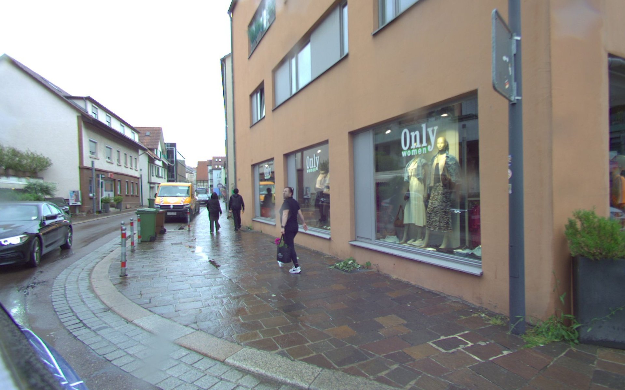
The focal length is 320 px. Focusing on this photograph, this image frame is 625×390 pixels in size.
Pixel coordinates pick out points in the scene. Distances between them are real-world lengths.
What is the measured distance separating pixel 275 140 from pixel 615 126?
8554mm

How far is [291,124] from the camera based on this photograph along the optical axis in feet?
31.0

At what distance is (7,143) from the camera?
22.8 meters

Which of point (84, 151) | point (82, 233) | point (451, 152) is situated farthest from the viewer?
point (84, 151)

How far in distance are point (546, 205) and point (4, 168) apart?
88.0 ft

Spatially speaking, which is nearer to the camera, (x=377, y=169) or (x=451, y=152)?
(x=451, y=152)

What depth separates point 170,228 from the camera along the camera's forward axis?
1577 centimetres

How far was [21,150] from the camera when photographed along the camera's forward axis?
22995 mm

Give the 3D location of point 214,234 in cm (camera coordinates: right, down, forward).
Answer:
(-376, 158, 1314)

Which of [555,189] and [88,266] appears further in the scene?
[88,266]

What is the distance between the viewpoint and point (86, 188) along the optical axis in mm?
24306

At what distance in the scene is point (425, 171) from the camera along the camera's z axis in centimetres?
573

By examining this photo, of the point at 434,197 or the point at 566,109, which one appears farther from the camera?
the point at 434,197

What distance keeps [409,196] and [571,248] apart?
4040 mm

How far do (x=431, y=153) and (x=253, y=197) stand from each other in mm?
9243

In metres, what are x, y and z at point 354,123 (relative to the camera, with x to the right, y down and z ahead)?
(0.94, -1.37, 6.44)

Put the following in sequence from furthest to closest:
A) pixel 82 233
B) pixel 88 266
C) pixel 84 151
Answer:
pixel 84 151, pixel 82 233, pixel 88 266

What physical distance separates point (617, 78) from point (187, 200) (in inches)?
719

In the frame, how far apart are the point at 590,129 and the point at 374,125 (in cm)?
319

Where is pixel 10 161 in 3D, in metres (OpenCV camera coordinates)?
(-18.46, -1.99, 20.21)

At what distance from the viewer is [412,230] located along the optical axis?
21.1 feet

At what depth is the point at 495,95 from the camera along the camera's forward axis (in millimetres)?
3745

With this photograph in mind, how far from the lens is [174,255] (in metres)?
17.9
